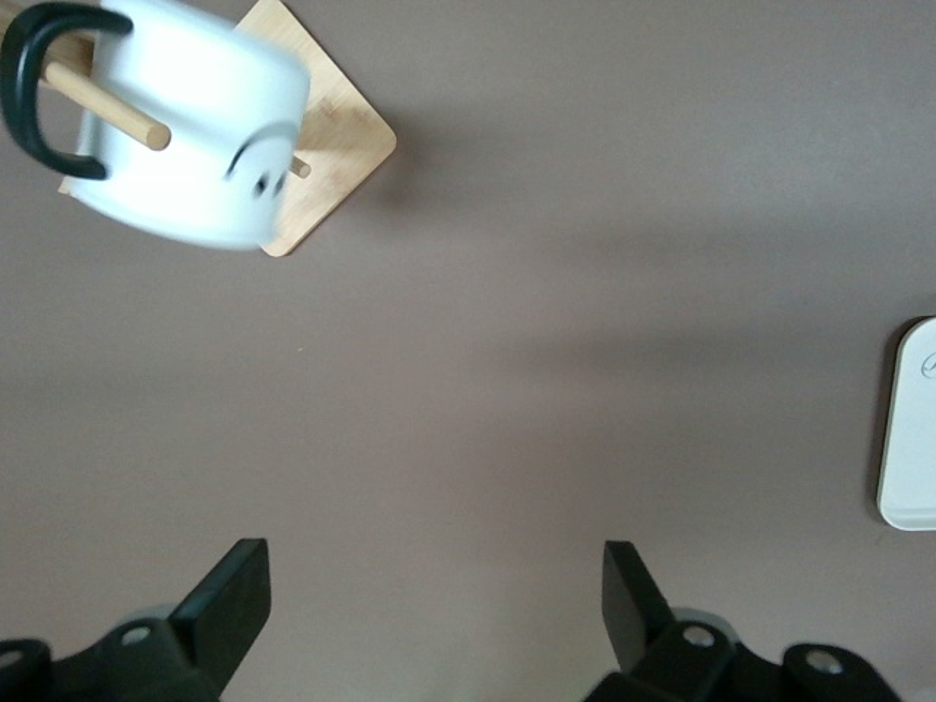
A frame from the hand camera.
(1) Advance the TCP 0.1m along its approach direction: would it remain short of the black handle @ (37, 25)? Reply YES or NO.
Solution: NO
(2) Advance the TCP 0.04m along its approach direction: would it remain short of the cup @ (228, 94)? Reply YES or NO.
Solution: YES
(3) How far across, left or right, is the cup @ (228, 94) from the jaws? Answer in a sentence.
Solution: For the fingers to line up with the cup @ (228, 94), the hand should shift 9.1cm to the left.
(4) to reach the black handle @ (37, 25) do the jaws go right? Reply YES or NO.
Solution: NO
